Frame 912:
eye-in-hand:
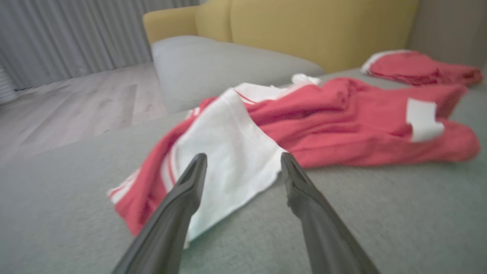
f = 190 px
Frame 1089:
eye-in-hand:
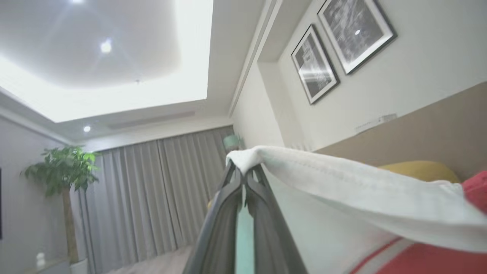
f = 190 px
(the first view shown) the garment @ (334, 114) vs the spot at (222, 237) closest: spot at (222, 237)
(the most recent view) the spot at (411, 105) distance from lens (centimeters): 103.8
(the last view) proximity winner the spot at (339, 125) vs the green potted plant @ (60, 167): spot at (339, 125)
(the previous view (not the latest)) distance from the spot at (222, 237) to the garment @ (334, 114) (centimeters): 17.2
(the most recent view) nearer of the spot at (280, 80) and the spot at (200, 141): spot at (280, 80)
